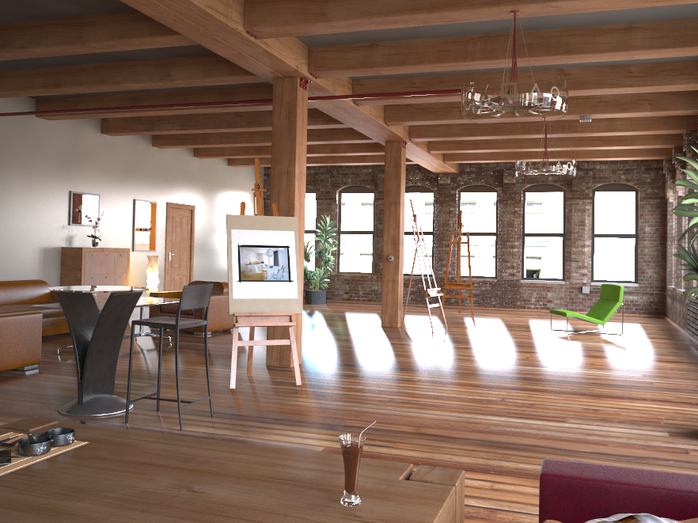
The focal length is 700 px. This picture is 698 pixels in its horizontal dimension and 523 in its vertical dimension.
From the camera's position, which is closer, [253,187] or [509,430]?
[509,430]

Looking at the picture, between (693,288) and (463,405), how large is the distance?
1.98m

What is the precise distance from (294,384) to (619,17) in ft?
14.6

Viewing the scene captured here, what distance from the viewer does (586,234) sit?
15.2 meters

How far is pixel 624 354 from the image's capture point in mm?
9043

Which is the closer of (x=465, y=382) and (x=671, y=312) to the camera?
(x=465, y=382)

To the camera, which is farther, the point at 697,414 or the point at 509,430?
the point at 697,414

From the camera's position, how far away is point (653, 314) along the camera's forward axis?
48.6 feet

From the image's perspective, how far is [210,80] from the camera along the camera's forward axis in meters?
7.79

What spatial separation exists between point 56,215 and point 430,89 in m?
6.16

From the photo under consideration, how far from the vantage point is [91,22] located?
6.45 m

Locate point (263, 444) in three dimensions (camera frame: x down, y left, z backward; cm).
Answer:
(116, 54, -452)

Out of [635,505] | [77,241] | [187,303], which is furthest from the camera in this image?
[77,241]

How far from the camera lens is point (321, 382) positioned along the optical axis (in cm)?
666

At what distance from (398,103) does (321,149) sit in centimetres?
494

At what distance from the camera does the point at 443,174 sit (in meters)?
16.0

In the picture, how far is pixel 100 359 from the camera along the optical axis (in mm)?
5351

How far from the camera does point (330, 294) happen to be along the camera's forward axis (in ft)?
56.2

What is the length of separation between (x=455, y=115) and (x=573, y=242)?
264 inches

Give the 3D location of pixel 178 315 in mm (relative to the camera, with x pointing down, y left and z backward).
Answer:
(368, 1170, -4835)

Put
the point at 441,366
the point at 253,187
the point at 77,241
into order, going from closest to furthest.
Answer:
the point at 441,366 → the point at 77,241 → the point at 253,187

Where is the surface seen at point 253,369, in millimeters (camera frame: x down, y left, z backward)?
(1112, 988, -7315)

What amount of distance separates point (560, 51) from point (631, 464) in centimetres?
393
